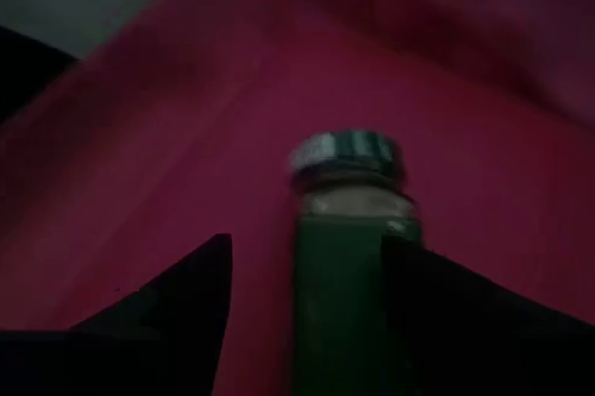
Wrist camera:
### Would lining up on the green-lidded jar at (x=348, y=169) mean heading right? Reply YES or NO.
YES

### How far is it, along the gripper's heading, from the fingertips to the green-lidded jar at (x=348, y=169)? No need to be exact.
Looking down the gripper's axis, the fingertips are behind the green-lidded jar at (x=348, y=169) by 3 centimetres.

